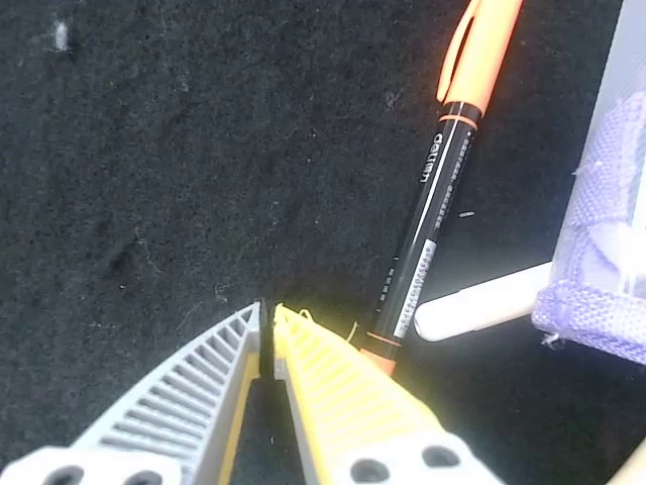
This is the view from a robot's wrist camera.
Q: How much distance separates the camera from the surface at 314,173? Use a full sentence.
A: Looking through the camera, the surface at 314,173 is about 14.4 centimetres away.
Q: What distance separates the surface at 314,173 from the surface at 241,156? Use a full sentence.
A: As the crow flies, the surface at 314,173 to the surface at 241,156 is 2.3 centimetres.
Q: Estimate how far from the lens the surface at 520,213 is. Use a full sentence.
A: From the viewpoint of this photo, the surface at 520,213 is 14.3 centimetres away.
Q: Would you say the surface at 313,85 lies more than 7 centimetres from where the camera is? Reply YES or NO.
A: YES
